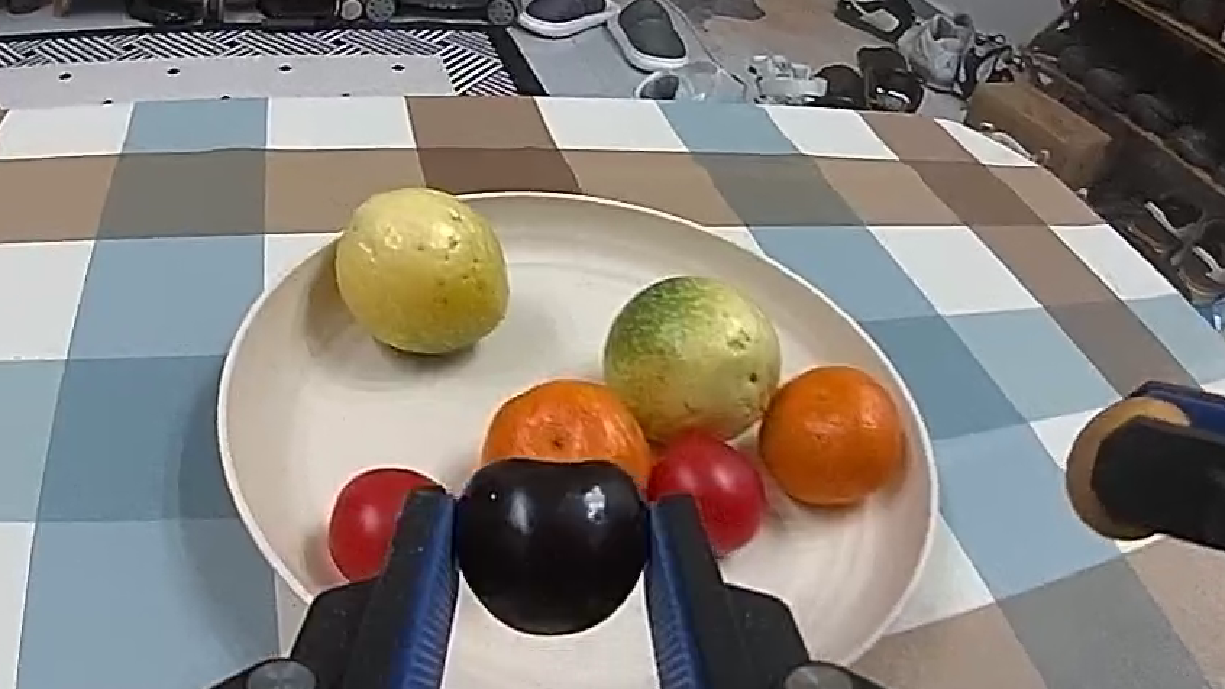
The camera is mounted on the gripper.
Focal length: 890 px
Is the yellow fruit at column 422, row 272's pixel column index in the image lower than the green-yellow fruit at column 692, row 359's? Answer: yes
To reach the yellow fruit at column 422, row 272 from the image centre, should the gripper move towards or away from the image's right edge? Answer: away from
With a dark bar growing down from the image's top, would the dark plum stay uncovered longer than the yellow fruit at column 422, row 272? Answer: yes
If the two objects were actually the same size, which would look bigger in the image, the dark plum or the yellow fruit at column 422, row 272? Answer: the dark plum
